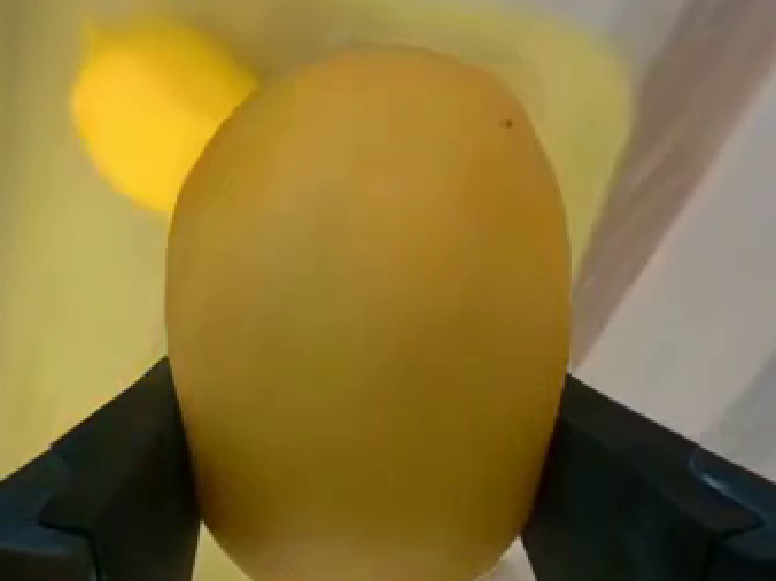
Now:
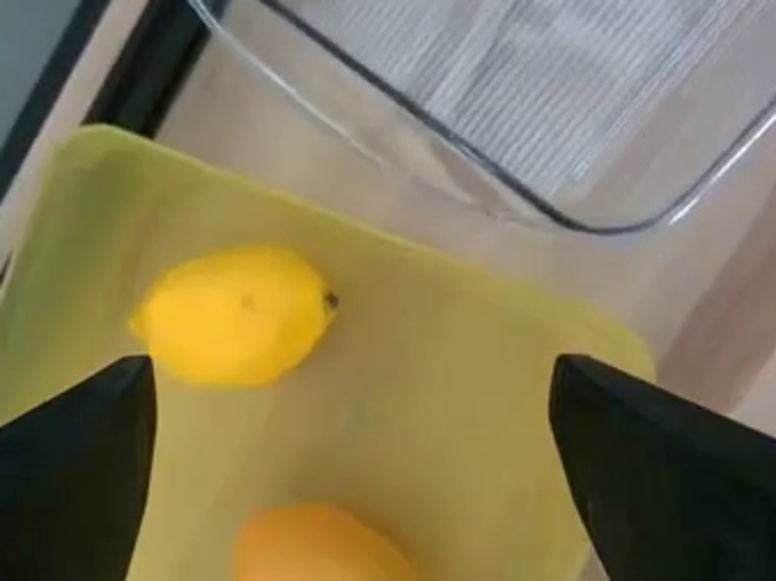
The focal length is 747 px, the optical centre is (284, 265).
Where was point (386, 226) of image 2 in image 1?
out of view
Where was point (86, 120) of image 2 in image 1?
out of view
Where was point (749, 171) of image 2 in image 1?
out of view
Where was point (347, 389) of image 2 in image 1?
hidden
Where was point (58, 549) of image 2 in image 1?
on the gripper
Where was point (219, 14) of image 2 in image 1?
out of view
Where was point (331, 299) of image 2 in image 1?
[233, 65]
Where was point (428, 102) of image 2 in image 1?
out of view
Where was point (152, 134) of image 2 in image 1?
out of view
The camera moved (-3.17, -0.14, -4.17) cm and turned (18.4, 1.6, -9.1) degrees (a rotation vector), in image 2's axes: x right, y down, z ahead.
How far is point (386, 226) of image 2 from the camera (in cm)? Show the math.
Match in image 1: out of view, so can't triangulate
Depth: about 27.1 cm
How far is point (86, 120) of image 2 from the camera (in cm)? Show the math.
Match in image 1: out of view, so can't triangulate
Depth: about 28.1 cm
